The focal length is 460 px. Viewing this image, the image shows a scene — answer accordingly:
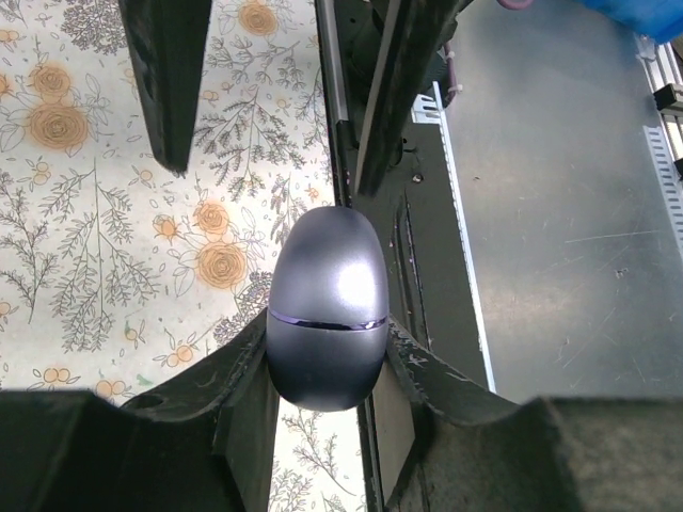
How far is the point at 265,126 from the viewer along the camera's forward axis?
1.423ft

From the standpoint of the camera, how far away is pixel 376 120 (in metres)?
0.097

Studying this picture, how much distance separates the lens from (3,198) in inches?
13.25

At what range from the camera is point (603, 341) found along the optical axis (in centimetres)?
51.2

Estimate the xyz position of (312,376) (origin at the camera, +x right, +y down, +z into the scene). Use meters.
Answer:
(-0.006, 0.025, 0.095)

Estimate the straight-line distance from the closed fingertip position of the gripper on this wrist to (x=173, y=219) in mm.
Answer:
271

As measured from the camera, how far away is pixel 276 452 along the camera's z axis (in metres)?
0.358

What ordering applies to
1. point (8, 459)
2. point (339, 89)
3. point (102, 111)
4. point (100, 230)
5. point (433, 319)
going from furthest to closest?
point (339, 89)
point (433, 319)
point (102, 111)
point (100, 230)
point (8, 459)

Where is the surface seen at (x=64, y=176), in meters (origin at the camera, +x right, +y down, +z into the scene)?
(-0.219, -0.063, 0.356)

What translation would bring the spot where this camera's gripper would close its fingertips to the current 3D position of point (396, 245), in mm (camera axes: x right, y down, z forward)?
(58, -30, 299)

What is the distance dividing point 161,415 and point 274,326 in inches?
1.42

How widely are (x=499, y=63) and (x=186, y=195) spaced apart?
422mm

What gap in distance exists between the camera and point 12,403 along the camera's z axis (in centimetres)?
3.3

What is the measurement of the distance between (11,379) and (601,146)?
2.226 ft

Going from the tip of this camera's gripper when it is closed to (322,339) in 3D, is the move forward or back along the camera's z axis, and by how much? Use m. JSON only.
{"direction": "back", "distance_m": 0.057}

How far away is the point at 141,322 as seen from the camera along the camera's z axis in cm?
34.8

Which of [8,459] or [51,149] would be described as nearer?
[8,459]

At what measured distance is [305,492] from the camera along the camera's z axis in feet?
1.176

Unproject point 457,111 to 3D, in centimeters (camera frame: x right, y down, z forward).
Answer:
(13.2, -16.4, 52.5)

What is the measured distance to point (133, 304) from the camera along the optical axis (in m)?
0.350

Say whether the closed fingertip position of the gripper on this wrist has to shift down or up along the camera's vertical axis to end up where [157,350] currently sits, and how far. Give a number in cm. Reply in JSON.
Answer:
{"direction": "down", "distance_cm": 5.2}

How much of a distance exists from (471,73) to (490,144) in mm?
94

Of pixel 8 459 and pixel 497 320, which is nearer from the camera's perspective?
pixel 8 459

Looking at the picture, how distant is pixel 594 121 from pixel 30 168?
64.4 cm

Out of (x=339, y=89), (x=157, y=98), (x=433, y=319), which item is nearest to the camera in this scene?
(x=157, y=98)

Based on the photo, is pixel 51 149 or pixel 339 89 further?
pixel 339 89

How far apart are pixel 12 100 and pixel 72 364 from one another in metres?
0.215
